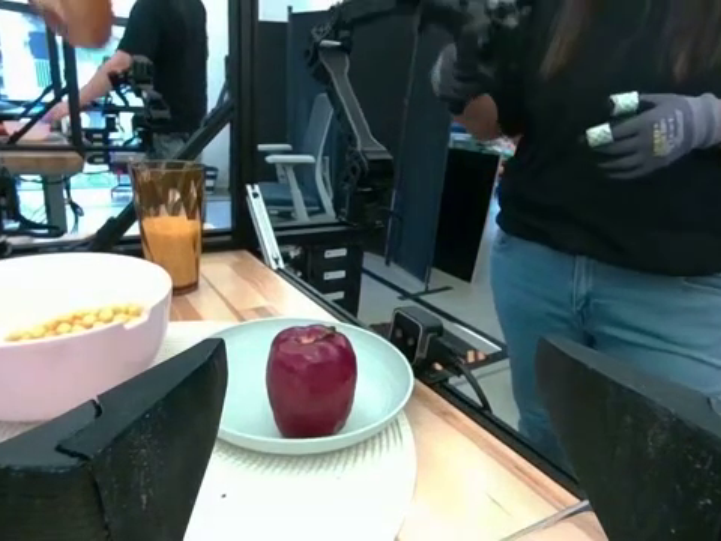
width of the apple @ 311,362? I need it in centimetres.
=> about 6.2 cm
